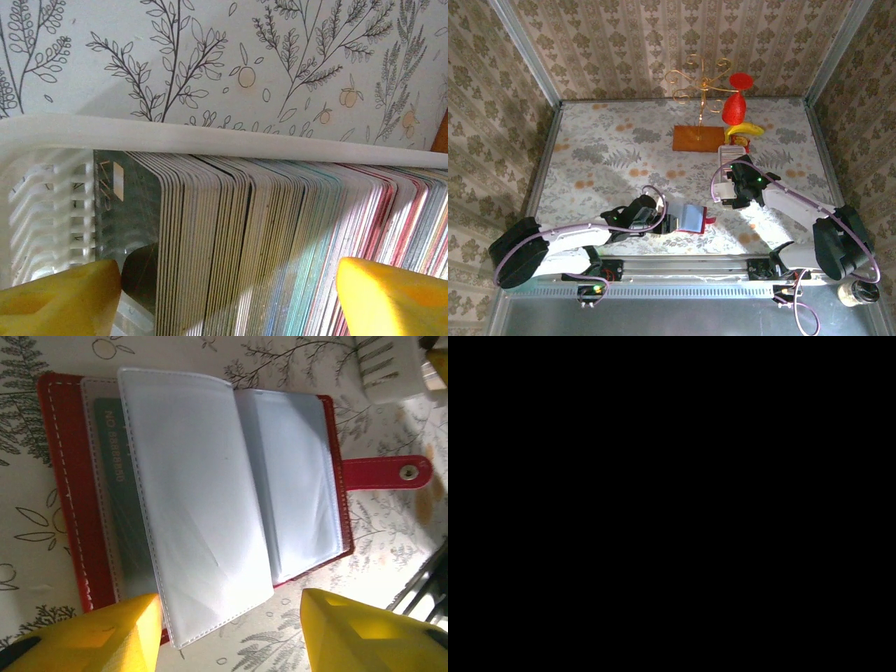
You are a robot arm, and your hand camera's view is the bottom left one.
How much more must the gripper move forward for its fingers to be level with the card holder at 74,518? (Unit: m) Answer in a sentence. In the pointing direction, the distance still to close between the jaws and the card holder at 74,518 is 0.012 m.
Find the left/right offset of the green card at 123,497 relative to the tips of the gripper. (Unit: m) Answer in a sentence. The horizontal offset in the image from the tool tip to the green card at 123,497 is 0.041 m to the left.
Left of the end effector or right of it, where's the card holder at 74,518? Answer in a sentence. To bring the tool in line with the card holder at 74,518, nudge it left.
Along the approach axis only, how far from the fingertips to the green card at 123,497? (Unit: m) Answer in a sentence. The axial distance from the jaws to the green card at 123,497 is 0.023 m.
